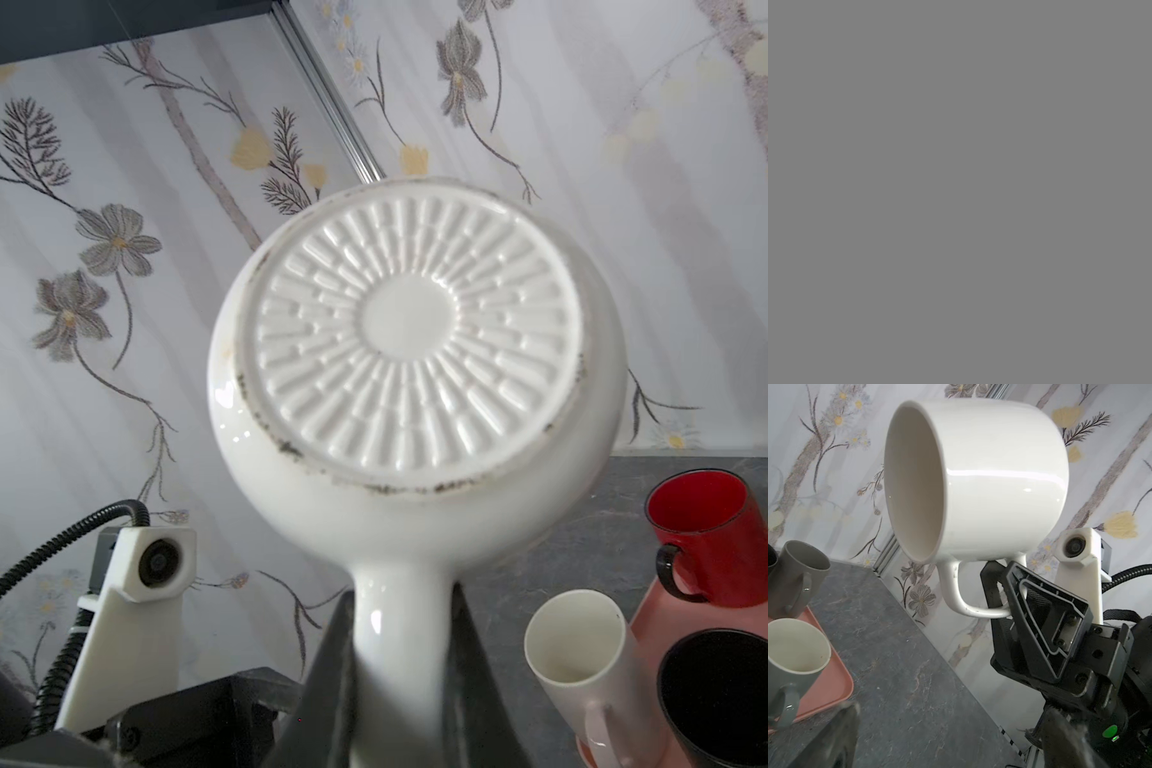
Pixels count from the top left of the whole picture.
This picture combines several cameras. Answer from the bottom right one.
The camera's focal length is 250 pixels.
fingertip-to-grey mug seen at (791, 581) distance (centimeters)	41.7
